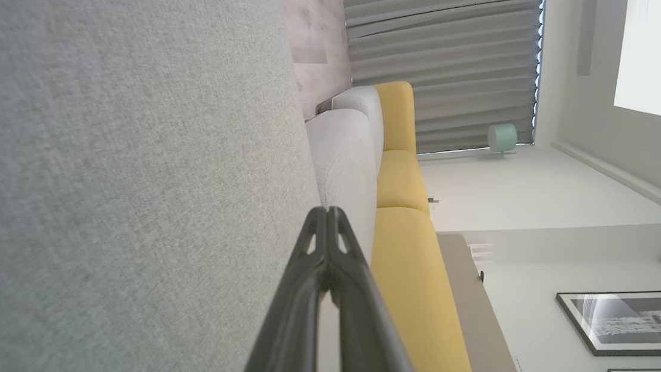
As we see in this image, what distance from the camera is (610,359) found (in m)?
1.248

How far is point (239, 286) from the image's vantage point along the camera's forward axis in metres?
0.195

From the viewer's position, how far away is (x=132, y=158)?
127 mm

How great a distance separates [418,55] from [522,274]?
8.268ft

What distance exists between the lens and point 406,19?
3196 mm

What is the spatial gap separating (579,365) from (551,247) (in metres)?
0.810

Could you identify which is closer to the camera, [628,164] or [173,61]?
[173,61]

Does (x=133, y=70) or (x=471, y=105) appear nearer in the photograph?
(x=133, y=70)

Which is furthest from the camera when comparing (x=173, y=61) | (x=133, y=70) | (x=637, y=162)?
(x=637, y=162)

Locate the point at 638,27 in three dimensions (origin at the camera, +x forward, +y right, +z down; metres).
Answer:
(2.040, 2.243, -1.158)

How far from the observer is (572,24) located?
2.835m

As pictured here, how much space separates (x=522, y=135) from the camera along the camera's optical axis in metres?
3.438

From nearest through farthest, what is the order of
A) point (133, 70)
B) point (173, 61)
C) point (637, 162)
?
1. point (133, 70)
2. point (173, 61)
3. point (637, 162)

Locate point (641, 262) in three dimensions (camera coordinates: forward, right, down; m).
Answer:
(1.803, 2.002, 0.489)

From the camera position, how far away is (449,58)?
3.272 meters

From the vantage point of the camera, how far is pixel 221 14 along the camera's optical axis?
0.206 meters

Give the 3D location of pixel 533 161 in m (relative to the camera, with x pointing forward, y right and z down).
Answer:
(2.962, 2.053, -0.250)

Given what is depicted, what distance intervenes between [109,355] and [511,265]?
2279 mm

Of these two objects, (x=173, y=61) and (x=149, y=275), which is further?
(x=173, y=61)

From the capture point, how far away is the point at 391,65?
3398mm

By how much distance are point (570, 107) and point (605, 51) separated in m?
0.644

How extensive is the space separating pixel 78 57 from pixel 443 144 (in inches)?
151.49

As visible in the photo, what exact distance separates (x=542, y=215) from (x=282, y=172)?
2277 mm
